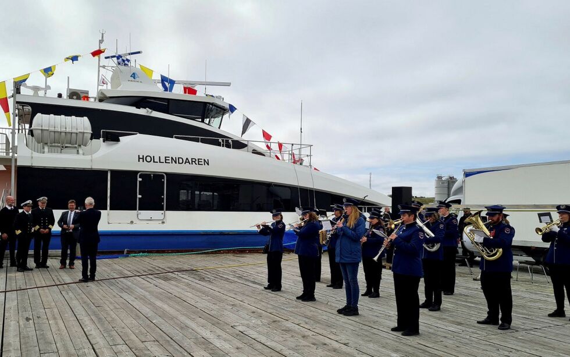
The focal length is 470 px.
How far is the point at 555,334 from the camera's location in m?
5.75

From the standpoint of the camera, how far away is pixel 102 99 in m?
15.6

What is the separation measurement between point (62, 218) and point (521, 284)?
10.4 m

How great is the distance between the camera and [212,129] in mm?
15602

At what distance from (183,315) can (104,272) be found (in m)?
4.40

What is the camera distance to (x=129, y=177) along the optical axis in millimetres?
13188

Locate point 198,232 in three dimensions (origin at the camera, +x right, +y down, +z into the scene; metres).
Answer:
(-2.55, 1.59, 13.74)

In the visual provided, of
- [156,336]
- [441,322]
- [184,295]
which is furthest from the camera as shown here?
[184,295]

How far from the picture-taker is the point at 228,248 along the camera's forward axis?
14.1m

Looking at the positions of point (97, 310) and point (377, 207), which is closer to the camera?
point (97, 310)

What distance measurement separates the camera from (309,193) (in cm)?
1572

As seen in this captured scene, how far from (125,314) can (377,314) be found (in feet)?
11.5

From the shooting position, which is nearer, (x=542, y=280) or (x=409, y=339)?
(x=409, y=339)

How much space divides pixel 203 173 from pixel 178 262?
3.12 metres

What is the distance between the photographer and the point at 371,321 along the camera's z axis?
625cm

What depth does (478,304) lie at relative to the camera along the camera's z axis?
7531 mm

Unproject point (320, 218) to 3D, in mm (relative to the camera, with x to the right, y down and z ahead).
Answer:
(983, 1105, 13070)

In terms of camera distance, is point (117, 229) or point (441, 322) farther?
point (117, 229)

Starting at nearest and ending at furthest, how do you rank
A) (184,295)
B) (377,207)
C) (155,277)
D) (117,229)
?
(184,295) → (155,277) → (117,229) → (377,207)

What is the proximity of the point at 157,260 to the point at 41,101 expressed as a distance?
233 inches

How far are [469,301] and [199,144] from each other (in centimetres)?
918

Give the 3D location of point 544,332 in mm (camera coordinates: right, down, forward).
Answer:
(3243, 1922, 5855)

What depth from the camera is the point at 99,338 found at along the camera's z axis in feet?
17.0
